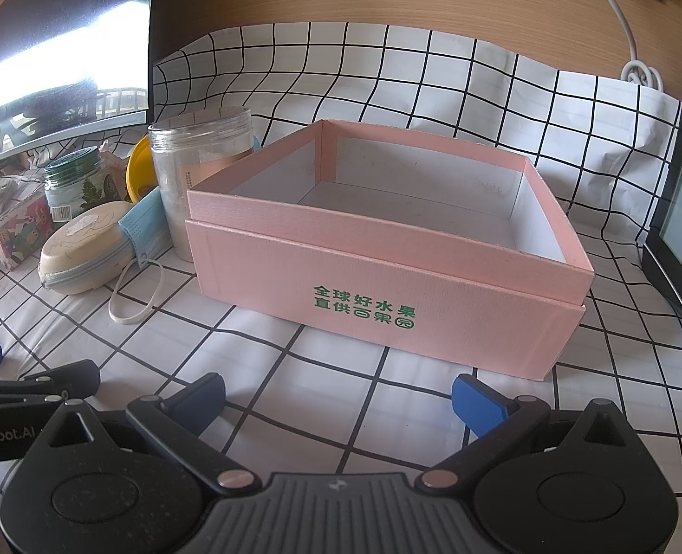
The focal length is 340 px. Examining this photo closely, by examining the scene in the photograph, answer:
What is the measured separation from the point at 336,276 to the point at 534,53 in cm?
31.8

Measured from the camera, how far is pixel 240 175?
17.7 cm

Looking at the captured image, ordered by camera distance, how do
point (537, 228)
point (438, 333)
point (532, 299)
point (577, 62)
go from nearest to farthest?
point (532, 299) < point (438, 333) < point (537, 228) < point (577, 62)

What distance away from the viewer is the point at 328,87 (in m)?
0.321

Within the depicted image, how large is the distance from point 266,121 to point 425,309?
0.282 meters

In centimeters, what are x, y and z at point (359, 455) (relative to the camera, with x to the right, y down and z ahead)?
(0.7, 6.2, 11.1)

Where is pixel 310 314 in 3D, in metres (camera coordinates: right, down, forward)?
(-0.013, 0.016, 0.149)

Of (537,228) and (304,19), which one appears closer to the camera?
(537,228)

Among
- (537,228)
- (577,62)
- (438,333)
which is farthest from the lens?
(577,62)

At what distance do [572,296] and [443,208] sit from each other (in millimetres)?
184

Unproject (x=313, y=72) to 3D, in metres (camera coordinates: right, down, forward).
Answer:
(-0.028, -0.220, 0.327)

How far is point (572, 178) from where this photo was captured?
264 mm

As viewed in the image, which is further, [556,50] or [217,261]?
[556,50]

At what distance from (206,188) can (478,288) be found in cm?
12.5

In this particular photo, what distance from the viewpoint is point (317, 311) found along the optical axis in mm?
146

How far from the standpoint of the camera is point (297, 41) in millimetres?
319

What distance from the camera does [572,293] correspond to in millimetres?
104

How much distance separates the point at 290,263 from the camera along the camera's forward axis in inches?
5.33

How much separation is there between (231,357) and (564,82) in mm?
371

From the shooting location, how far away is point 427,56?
0.285 metres

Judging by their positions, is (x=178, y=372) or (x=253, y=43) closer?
(x=178, y=372)

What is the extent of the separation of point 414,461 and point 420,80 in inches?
12.57

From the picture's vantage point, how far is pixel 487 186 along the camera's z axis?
10.46 inches
